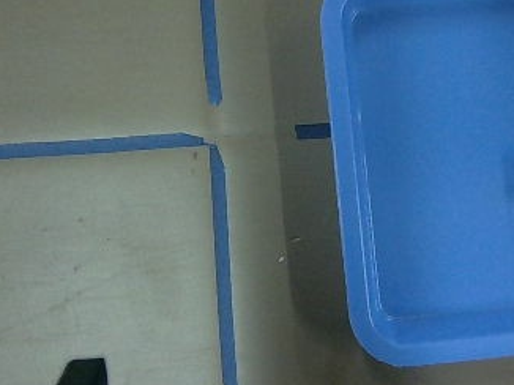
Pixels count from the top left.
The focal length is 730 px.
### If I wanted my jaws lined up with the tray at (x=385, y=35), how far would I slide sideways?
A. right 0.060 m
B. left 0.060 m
A

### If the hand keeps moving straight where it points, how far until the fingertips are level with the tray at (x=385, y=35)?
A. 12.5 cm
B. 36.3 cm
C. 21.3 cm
B

